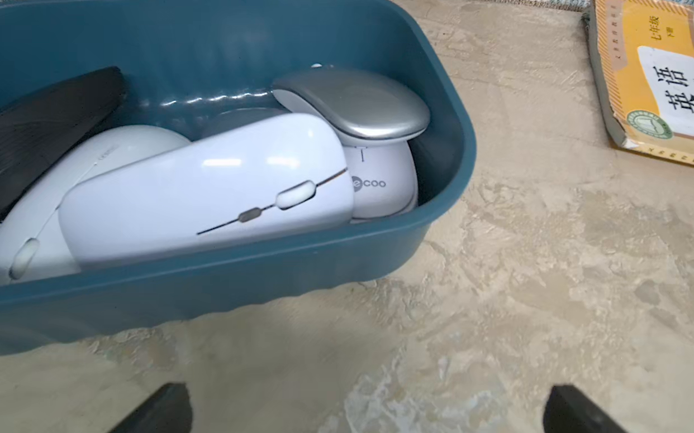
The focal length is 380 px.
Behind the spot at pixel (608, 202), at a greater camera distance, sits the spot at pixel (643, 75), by 0.051 m.
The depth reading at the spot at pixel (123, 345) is 0.170 m.
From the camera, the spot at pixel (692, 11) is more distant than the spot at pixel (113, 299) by 0.160 m.
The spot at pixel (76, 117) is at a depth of 0.193 m.
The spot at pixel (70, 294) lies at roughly 0.120 m from the camera.
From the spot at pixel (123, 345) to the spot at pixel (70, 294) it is 0.059 m.
